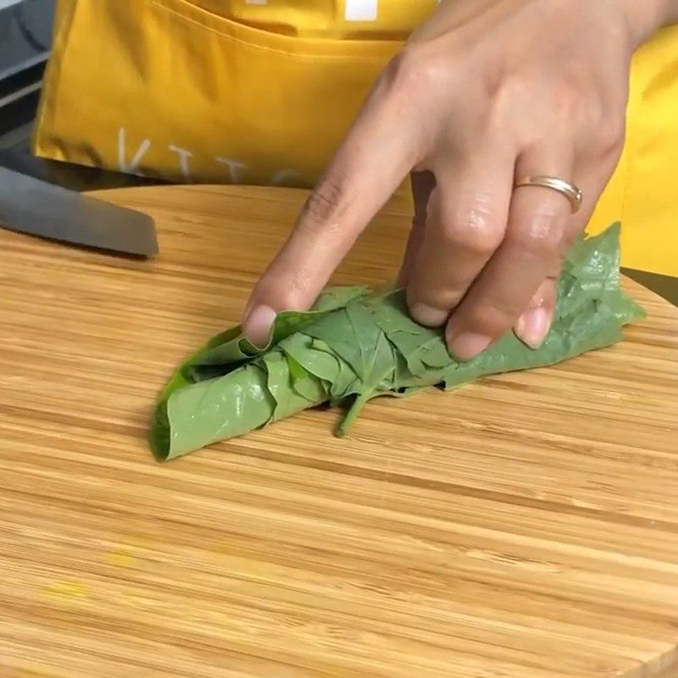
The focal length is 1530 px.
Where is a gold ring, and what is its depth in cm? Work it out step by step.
Pixel: (555, 186)
Endpoints: (525, 177), (580, 197)
Size in pixels = √((580 − 525)² + (197 − 177)²) = 59 px
Physical size ≈ 1.8 cm
Distance = focal length × physical size / size in pixels = 1530 × 1.8 / 59 = 46.7 cm
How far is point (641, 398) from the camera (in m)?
0.479
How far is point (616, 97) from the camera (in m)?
0.493
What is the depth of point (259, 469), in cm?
44.9
